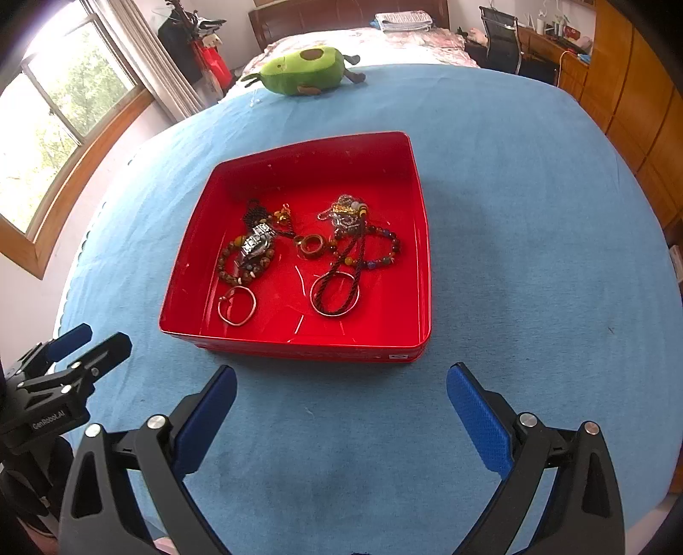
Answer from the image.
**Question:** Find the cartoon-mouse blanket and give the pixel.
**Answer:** This photo doesn't show any cartoon-mouse blanket.

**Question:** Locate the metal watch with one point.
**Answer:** (255, 246)

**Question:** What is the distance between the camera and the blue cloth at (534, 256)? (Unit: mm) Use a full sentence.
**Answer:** Judging by eye, the blue cloth at (534, 256) is 229 mm from the camera.

